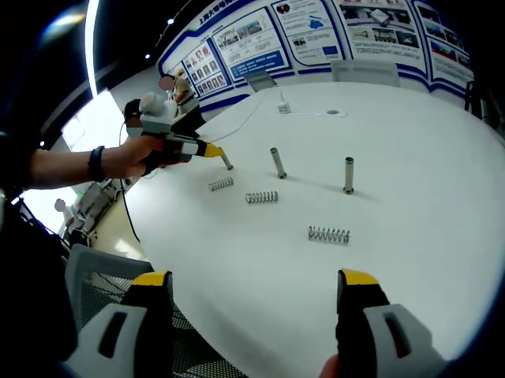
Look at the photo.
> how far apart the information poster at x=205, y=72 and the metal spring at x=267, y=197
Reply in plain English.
The distance is about 135.5 inches.
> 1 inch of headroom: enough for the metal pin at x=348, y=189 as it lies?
No
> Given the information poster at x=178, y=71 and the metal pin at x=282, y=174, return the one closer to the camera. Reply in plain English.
The metal pin is closer.
